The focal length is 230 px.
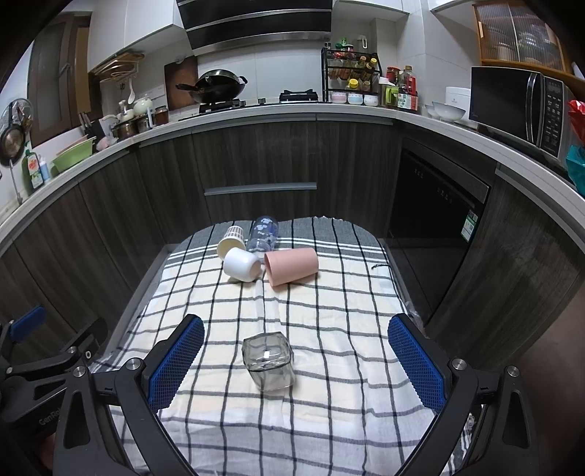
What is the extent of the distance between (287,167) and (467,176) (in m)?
0.796

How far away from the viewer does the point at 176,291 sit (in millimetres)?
481

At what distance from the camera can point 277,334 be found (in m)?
0.296

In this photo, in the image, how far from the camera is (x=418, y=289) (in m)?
0.852

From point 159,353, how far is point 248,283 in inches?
17.05

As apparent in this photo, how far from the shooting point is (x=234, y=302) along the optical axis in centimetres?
45.8

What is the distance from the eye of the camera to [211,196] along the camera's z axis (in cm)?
112.9

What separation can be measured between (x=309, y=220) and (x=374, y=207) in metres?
0.602

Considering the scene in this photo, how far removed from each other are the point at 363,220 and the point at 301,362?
1.000 metres

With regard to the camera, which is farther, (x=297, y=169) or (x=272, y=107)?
(x=297, y=169)

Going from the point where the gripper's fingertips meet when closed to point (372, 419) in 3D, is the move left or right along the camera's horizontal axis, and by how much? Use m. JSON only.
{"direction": "right", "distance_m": 0.107}

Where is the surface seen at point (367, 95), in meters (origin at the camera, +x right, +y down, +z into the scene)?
(0.409, -0.887, 1.014)

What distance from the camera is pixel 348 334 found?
15.20 inches

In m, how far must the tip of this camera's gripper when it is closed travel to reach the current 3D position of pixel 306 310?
0.320

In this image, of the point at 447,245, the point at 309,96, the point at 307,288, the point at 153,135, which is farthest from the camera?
the point at 309,96

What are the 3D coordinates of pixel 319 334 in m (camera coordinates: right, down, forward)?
(0.043, 0.152, 0.392)

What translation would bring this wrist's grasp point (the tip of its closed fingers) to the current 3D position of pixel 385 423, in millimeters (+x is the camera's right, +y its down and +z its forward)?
(126, 207, 102)

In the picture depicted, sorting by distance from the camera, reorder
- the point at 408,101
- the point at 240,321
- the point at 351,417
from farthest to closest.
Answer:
1. the point at 408,101
2. the point at 240,321
3. the point at 351,417

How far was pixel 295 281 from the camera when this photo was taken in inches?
19.83

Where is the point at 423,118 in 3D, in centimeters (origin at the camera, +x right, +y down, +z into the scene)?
(45.6, -47.3, 60.6)

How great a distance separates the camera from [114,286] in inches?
32.75

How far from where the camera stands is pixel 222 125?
0.894 m

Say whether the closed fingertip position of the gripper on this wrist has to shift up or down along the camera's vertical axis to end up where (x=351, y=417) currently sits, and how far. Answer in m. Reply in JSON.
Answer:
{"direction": "down", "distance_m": 0.210}

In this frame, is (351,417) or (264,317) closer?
(351,417)

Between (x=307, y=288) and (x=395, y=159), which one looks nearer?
(x=307, y=288)

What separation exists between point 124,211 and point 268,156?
0.810 m

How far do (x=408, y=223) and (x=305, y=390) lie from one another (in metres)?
0.869
